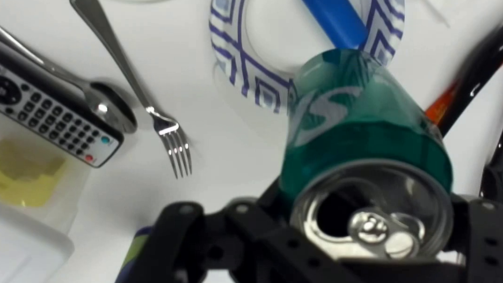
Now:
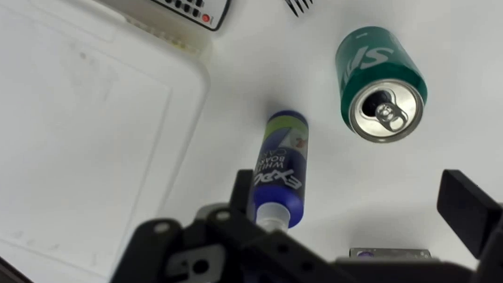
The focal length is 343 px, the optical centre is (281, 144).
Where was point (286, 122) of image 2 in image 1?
hidden
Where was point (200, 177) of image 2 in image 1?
hidden
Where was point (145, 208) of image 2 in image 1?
out of view
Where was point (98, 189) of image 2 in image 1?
out of view
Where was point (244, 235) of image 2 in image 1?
on the gripper
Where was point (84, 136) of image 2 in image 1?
out of view
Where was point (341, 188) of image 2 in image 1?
out of view
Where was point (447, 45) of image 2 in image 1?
hidden
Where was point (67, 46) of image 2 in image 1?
out of view
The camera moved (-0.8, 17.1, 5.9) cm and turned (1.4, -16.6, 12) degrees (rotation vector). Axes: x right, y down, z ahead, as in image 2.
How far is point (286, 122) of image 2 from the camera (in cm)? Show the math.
In image 1: hidden, so can't triangulate
Depth: about 36.4 cm
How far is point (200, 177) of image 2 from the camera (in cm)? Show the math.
In image 1: hidden, so can't triangulate
Depth: about 45.6 cm
